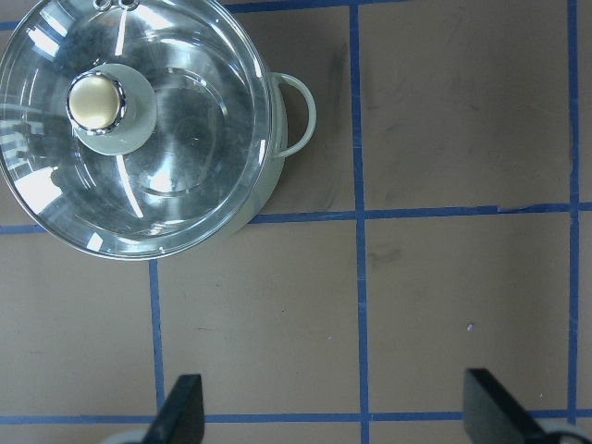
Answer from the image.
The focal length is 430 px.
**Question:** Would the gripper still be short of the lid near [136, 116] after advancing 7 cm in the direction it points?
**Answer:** Yes

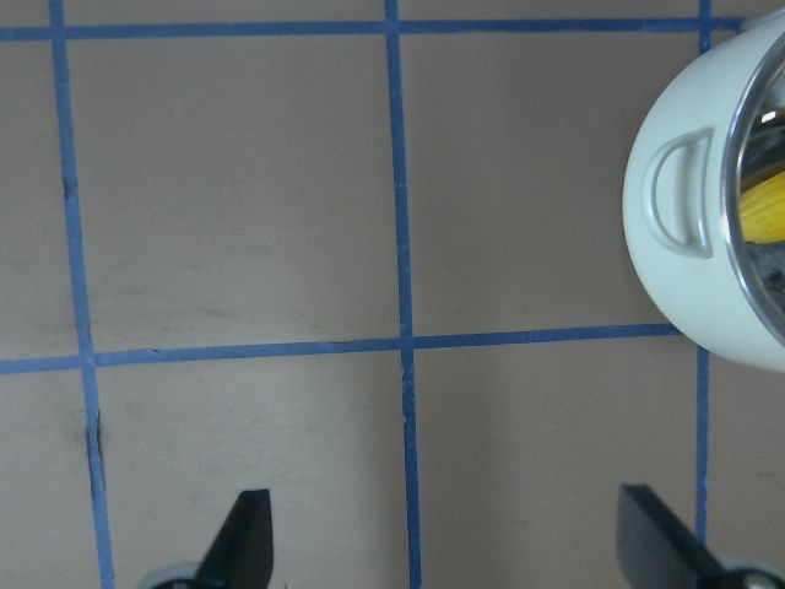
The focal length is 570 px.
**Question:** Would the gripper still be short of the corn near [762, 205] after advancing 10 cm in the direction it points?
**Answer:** Yes

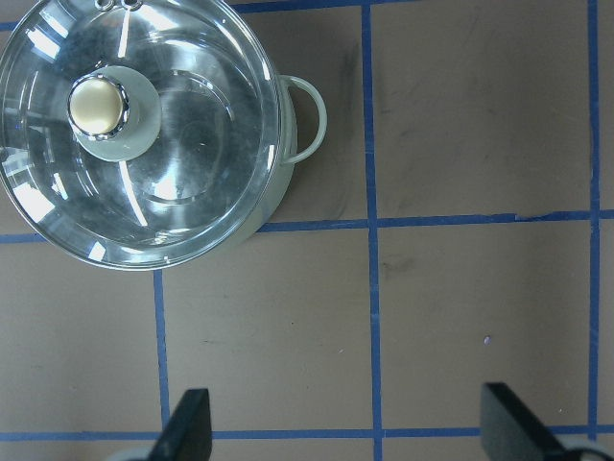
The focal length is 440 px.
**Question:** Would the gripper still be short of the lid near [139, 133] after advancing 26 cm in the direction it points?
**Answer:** No

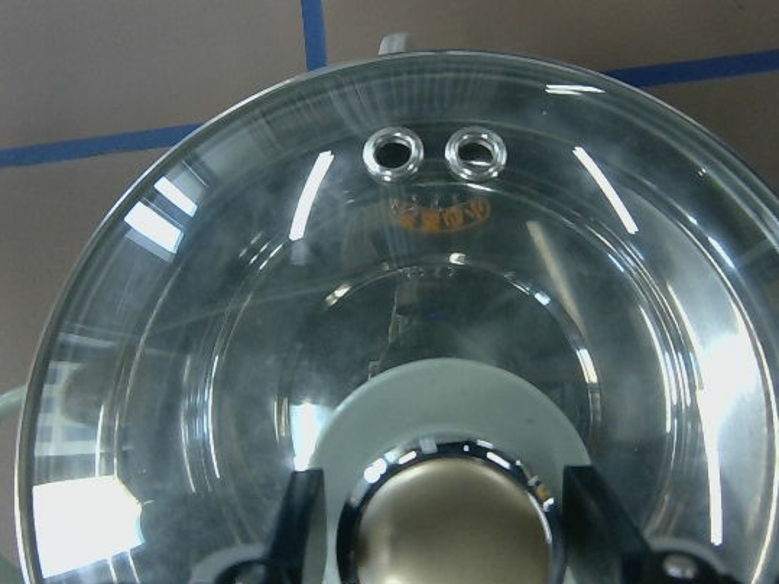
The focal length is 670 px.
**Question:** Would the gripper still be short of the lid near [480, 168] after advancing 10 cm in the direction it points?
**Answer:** No

